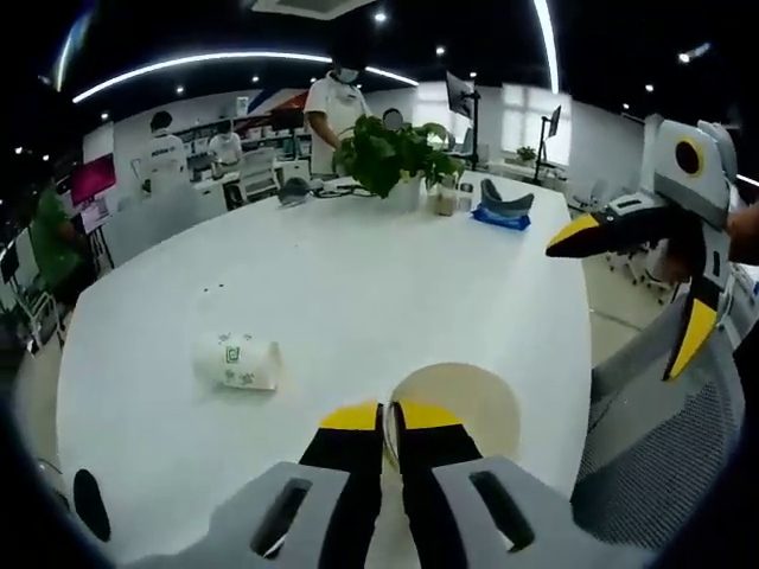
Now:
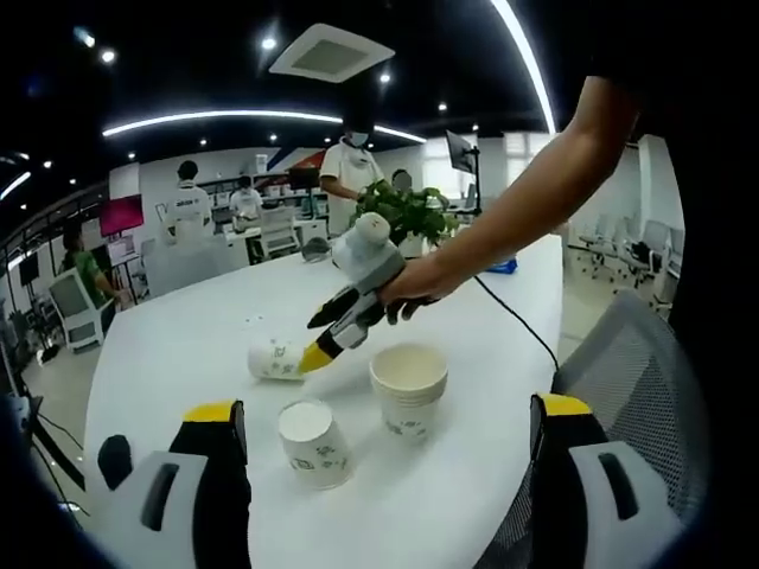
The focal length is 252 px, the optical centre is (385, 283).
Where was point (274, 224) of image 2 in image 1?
[254, 167]
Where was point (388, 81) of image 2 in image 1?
[384, 19]
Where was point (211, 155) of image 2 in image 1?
[188, 103]
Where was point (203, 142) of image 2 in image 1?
[179, 91]
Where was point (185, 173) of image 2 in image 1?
[158, 124]
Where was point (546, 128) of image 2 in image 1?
[548, 83]
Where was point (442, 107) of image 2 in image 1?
[440, 51]
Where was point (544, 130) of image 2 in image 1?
[546, 86]
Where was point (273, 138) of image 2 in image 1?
[254, 79]
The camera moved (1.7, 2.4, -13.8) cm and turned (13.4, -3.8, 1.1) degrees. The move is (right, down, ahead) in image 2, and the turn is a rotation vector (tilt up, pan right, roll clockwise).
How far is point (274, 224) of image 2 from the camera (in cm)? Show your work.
Same point in image 1: (254, 167)
Lens distortion: too large to triangulate
Depth by eye ≈ 292.3 cm
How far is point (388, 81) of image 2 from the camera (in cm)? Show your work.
Same point in image 1: (384, 19)
Lens distortion: too large to triangulate
Depth by eye ≈ 302.3 cm
